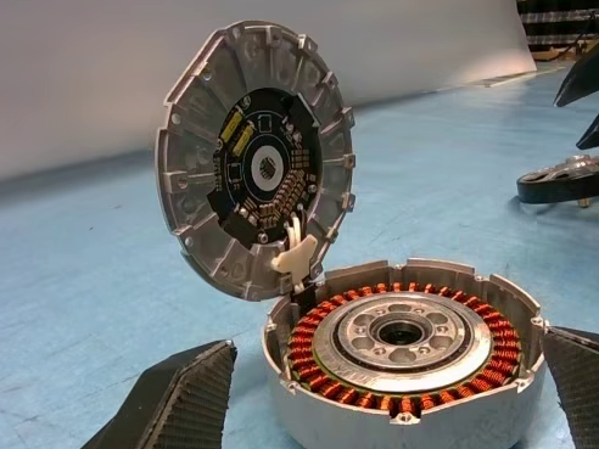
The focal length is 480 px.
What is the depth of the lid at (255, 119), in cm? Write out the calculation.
Real span ≈ 8.8 cm
Edge pixels: (255, 21), (255, 299)
Span in the image = 299 − 21 = 278 px
Depth = focal length × real span / span in the image = 480 × 8.8 / 278 = 15.2 cm
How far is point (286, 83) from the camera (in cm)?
15.9
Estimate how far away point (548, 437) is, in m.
0.15
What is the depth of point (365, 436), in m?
0.13
